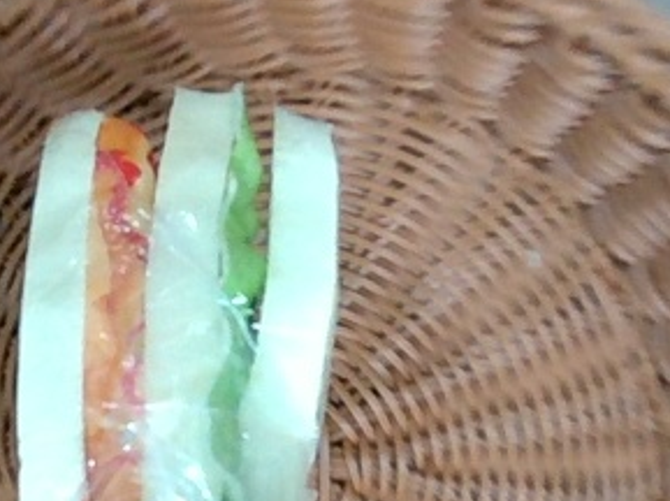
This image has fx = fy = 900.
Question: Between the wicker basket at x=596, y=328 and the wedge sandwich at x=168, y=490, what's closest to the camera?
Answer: the wedge sandwich

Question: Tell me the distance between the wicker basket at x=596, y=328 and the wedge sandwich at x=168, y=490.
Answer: roughly 160 mm

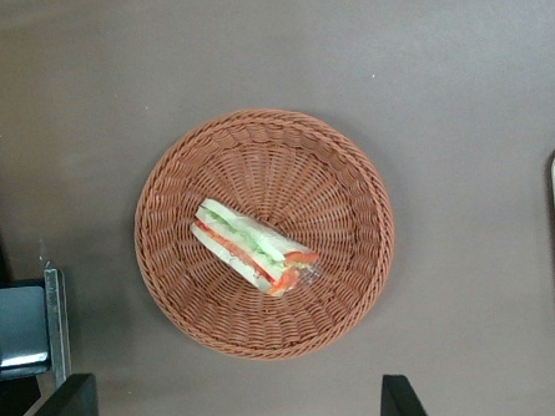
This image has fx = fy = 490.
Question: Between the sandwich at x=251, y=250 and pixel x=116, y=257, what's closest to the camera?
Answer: the sandwich at x=251, y=250

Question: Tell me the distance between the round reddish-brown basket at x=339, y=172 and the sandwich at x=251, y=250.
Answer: roughly 144 mm

